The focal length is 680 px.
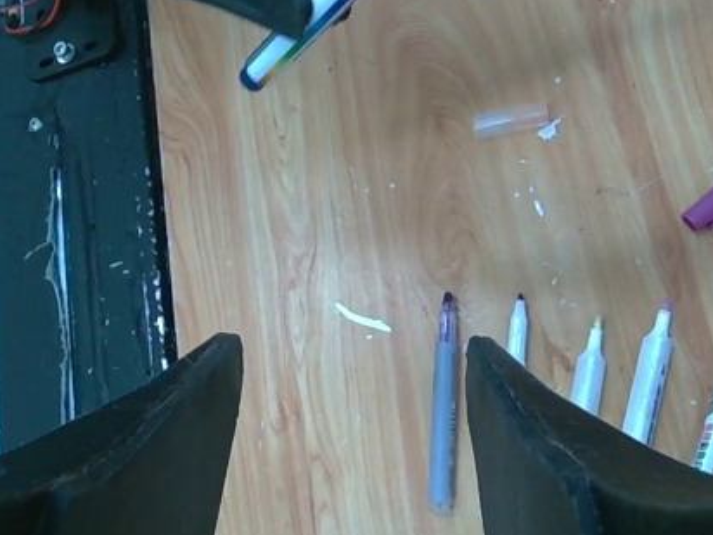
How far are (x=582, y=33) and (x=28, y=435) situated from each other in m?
0.386

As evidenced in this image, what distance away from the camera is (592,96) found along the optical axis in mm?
341

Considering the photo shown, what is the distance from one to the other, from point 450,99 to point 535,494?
307mm

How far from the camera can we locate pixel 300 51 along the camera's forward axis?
0.197 m

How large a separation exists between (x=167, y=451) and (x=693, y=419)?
26.8 cm

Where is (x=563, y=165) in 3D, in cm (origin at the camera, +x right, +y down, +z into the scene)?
(10.5, -5.2, 33.8)

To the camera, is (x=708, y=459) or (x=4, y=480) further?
(x=708, y=459)

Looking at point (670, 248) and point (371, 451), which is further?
point (371, 451)

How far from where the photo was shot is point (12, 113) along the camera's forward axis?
0.460m

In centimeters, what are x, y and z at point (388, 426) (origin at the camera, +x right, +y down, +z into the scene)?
(1.6, 8.0, 33.8)

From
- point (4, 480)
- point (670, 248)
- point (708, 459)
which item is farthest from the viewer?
point (670, 248)

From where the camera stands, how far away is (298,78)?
1.306 ft

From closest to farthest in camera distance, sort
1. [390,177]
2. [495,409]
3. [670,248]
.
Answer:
[495,409] → [670,248] → [390,177]

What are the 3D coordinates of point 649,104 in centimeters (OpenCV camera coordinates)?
(14.7, -8.2, 33.1)

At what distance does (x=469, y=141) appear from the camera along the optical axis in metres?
0.357

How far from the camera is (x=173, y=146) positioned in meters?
0.416

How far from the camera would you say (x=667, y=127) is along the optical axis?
0.326 m

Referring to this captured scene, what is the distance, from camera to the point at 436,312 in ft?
1.124

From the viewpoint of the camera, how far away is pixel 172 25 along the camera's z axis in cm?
43.8

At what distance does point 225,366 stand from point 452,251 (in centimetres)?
22.5

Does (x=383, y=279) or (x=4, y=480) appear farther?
(x=383, y=279)

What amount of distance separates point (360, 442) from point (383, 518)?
3.8cm

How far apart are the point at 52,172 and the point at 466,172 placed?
0.265 metres
